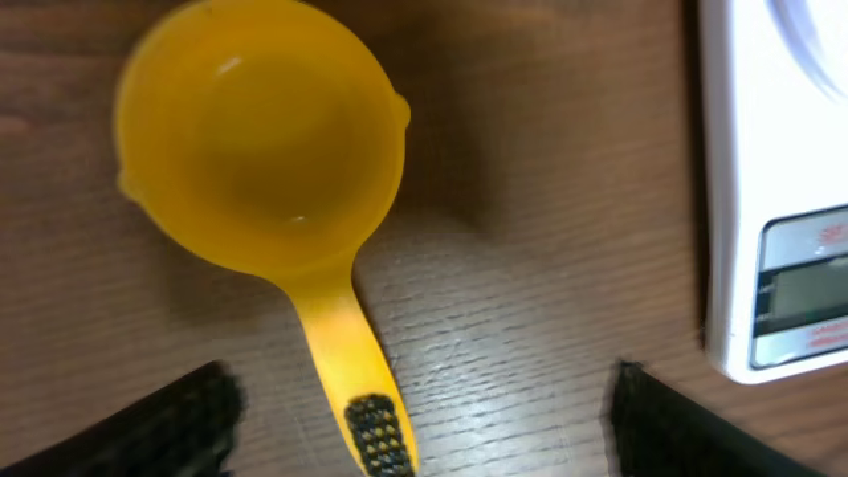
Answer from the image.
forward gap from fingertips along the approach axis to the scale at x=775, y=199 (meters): 0.05
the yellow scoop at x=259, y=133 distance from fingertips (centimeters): 8
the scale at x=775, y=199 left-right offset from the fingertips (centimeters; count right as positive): +11
